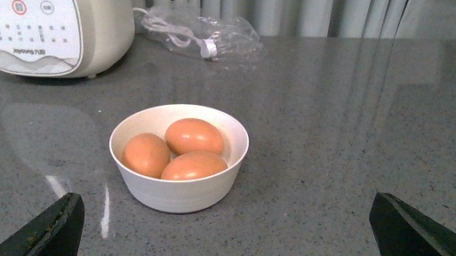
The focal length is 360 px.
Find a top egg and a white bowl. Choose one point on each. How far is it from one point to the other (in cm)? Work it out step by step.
Top egg: pixel (189, 134), depth ≈ 32.6 cm
White bowl: pixel (162, 195), depth ≈ 26.9 cm
Difference in the image plane ≈ 4.9 cm
Depth difference = 32.6 − 26.9 = 5.7 cm
Total distance = √(difference in the image plane² + depth difference²) = √(4.9² + 5.7²) = 7.5 cm
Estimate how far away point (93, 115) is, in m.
0.437
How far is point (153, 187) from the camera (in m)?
0.264
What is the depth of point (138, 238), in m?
0.269
